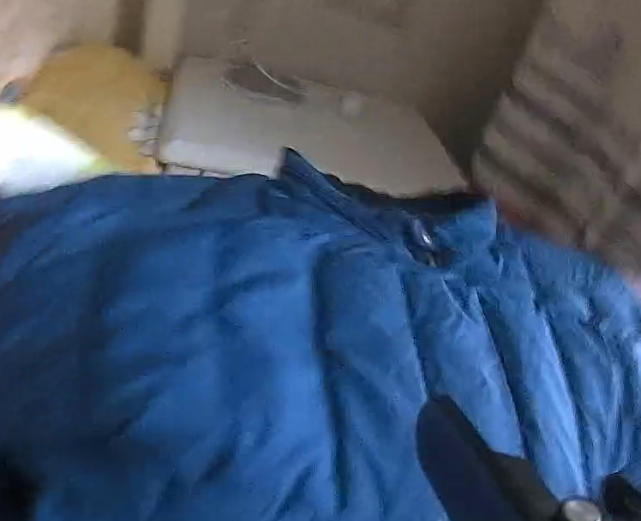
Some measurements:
1. Find the jacket. Give the pixel, then the depth in centimeters.
(244, 377), 19.1 centimeters
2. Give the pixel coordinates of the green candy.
The camera can't see the green candy from here.
